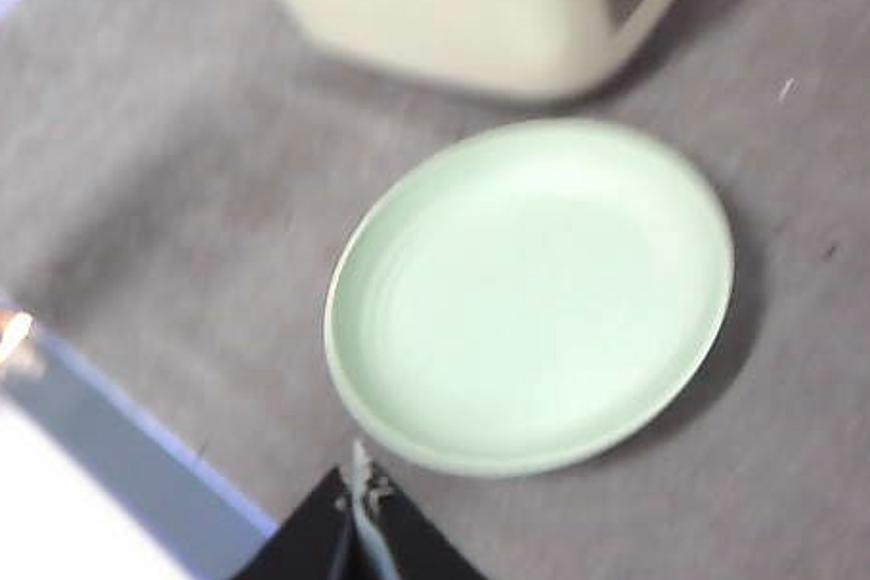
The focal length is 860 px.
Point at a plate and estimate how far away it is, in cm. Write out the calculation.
Position in the image: (534, 295)
Edges: (338, 393), (719, 202)
Size in the image = √((719 - 338)² + (393 - 202)²) = 426 px
Real size ≈ 20.0 cm
Depth = focal length · real size / size in the image = 860 · 20.0 / 426 = 40.4 cm
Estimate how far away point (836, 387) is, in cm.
35.6
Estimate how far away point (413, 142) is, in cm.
52.9
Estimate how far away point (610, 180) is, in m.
0.438
